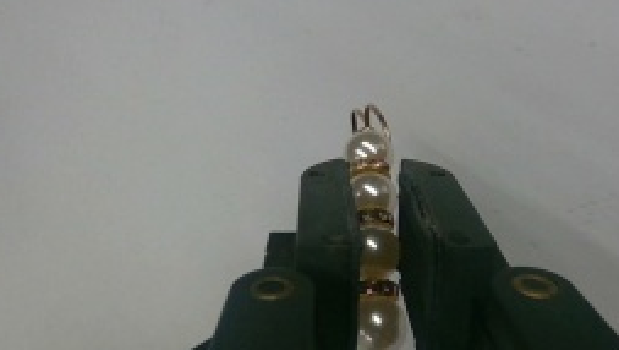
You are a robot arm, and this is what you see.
From the look of it, point (448, 96) is 176 mm from the camera.
Of point (573, 233) and point (165, 89), the camera is closer to point (573, 233).
Point (177, 106) lies at roughly 206 mm from the camera.
In this image, the depth of point (211, 209) is roughly 184 mm.
The actual distance between point (177, 106) and point (573, 233) is close to 145 mm.
Point (165, 89) and point (238, 255) are 78 mm apart.
From the lens, point (238, 255) is about 175 mm away.
